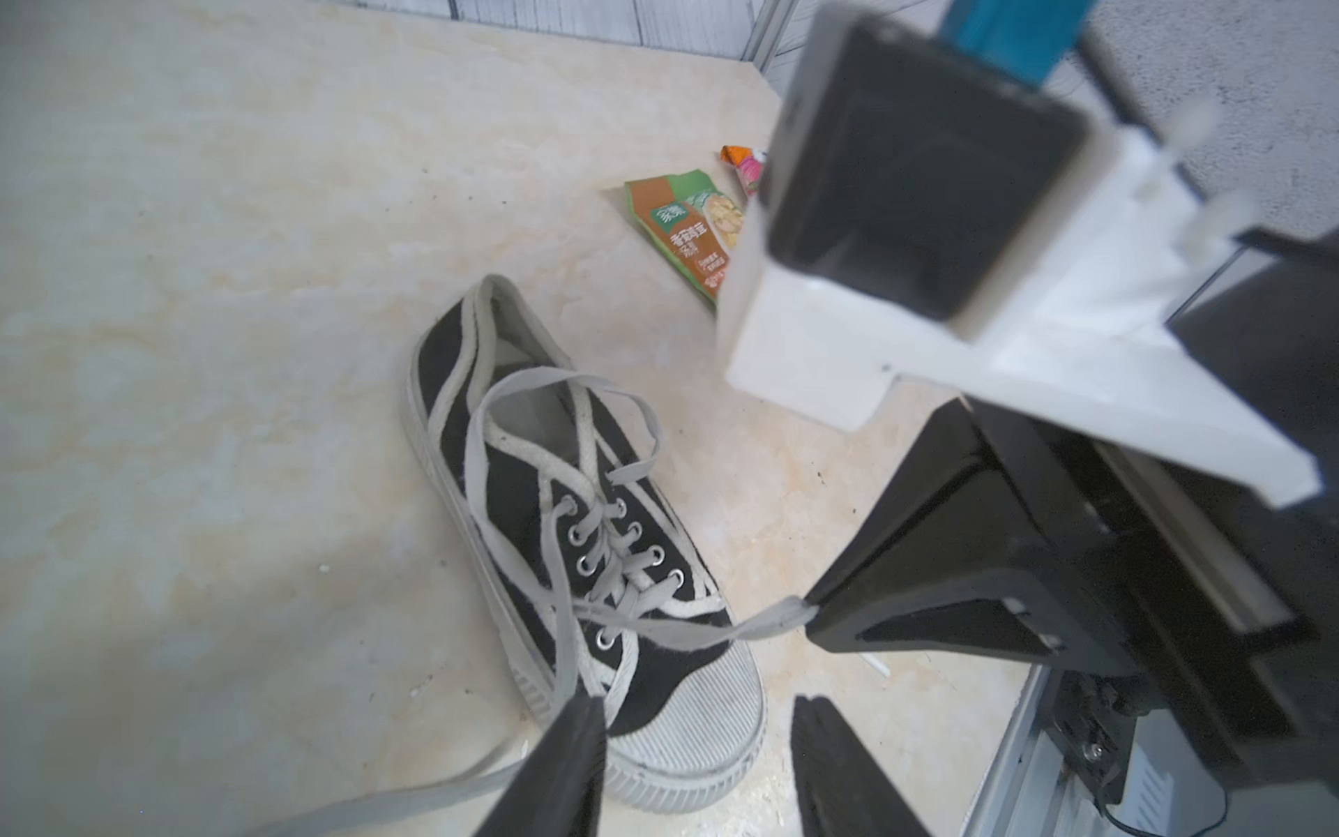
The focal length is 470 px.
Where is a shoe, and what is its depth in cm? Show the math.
Location: (537, 472)
Opposite edges: (421, 341), (751, 765)
Apparent size = √((751 - 421)² + (765 - 341)²) = 537 px
Real size ≈ 22.5 cm
Distance from the camera = focal length × real size / apparent size = 470 × 22.5 / 537 = 19.7 cm
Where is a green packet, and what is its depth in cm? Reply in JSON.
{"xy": [690, 219], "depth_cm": 39.8}
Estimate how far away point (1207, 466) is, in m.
0.066
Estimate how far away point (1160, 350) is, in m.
0.074
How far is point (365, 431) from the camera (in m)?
0.227
